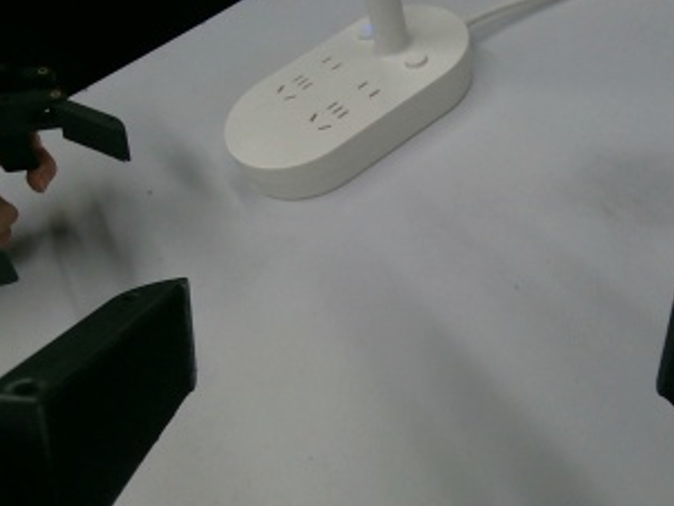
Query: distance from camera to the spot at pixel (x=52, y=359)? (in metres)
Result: 0.068 metres
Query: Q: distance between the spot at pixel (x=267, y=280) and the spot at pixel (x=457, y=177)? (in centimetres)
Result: 12.7 centimetres
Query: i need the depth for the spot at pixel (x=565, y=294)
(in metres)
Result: 0.226 metres
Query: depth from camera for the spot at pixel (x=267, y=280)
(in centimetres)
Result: 28.5 centimetres
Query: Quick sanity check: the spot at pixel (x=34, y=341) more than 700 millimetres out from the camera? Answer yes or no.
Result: No
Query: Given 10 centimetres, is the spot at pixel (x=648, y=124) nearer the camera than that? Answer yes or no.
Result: No
